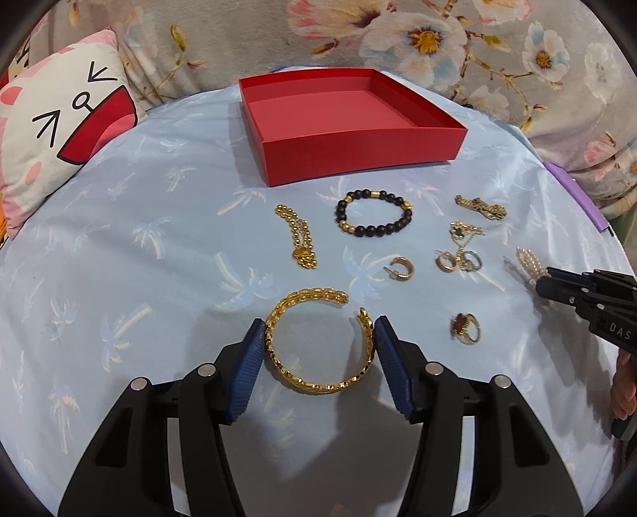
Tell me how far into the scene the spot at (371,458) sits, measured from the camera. 0.088m
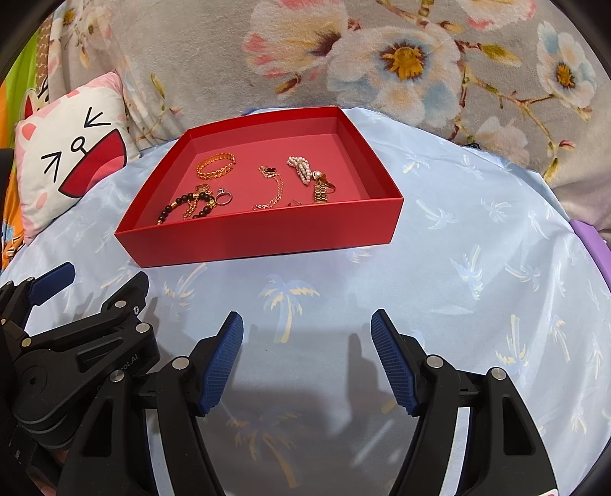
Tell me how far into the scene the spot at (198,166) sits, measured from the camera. 0.295m
